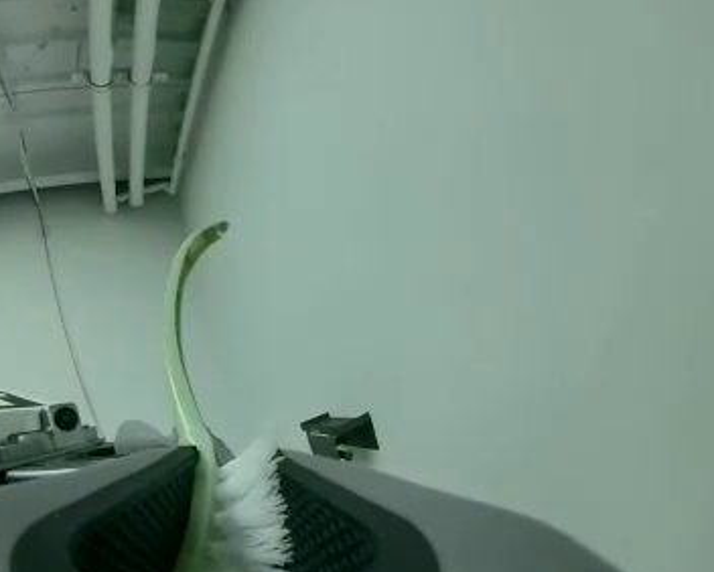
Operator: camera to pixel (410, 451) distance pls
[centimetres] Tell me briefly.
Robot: Depth: 66.2 centimetres.
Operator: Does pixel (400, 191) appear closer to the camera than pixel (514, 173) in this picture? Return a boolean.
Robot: false
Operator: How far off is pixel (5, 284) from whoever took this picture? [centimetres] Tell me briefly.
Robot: 95.9 centimetres.
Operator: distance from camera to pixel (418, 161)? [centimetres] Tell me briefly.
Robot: It's about 57.1 centimetres away.
